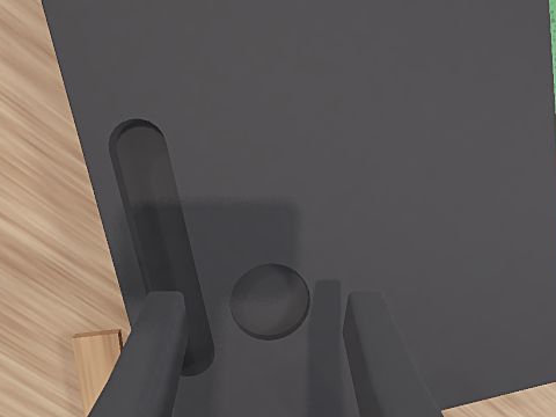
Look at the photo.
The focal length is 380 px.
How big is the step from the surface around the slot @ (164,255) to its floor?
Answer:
Around 0.8 cm.
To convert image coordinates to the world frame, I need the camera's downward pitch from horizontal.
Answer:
Around 78 deg.
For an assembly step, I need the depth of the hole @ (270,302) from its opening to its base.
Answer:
Around 0.4 cm.
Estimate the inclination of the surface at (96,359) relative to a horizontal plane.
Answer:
Around 0 deg.
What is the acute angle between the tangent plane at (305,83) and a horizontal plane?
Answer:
Around 0 deg.
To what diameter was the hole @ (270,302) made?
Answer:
Around 2.8 cm.
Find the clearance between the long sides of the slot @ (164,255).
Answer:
Around 1.8 cm.
